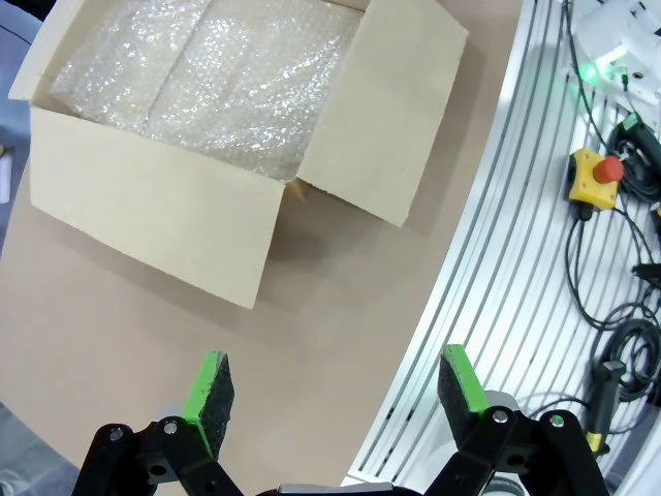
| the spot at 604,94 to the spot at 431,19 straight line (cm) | 46 |
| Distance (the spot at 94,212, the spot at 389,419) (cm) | 49 |
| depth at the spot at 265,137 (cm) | 38 |
